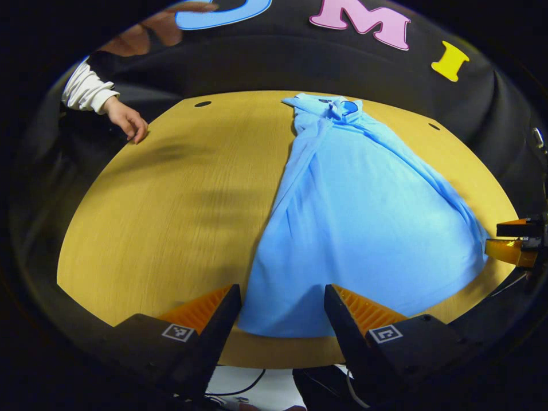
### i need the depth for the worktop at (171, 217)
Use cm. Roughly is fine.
approximately 19 cm

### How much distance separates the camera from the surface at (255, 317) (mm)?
approximately 121 mm

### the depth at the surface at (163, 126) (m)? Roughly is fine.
approximately 0.36 m

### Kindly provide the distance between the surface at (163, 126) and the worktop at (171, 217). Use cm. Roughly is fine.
approximately 33 cm

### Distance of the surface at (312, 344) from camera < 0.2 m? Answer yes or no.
yes

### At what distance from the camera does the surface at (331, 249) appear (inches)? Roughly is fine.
approximately 6 in

